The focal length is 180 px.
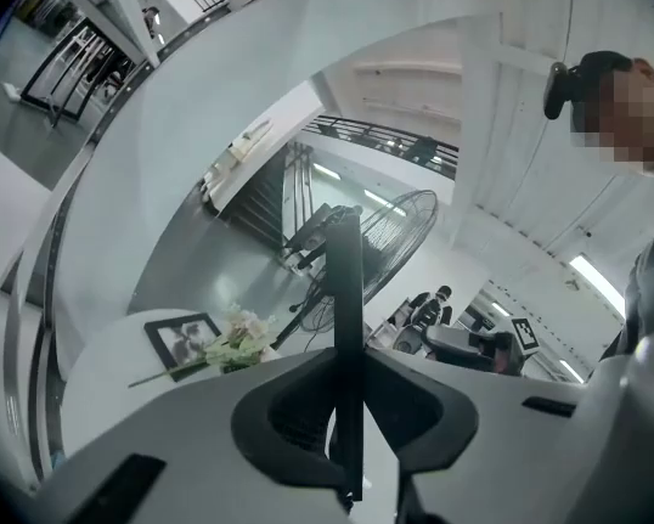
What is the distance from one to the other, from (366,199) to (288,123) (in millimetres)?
2371

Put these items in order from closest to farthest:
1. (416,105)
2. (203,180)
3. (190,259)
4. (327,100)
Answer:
(190,259) < (203,180) < (416,105) < (327,100)

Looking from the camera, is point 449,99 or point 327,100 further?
point 327,100

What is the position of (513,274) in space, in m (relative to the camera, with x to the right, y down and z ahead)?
(3.195, 0.244, 2.254)

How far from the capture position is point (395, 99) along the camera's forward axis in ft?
13.372

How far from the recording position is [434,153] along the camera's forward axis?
284.0 centimetres

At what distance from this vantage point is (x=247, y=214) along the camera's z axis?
2784 mm

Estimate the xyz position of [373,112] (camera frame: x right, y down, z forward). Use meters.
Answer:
(1.440, -4.949, 4.879)

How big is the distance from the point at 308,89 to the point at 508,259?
4.354m

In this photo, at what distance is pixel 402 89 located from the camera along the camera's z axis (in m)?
3.599

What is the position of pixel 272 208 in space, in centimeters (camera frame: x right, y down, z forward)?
(-106.4, -103.4, 346.1)

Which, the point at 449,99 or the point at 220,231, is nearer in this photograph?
the point at 220,231

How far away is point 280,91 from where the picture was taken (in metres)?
0.344

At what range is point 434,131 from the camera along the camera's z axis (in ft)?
11.738

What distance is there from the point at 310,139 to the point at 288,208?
7.062 feet

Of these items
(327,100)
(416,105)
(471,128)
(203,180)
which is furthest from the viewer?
(327,100)

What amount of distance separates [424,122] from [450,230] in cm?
346.2

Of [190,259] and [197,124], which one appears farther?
[190,259]

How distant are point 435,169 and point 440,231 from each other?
3.942 ft

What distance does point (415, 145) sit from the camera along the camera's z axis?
306.8 cm

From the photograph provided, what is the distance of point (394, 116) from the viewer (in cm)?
438.0

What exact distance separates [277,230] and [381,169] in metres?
2.173

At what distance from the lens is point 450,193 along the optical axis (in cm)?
222.9
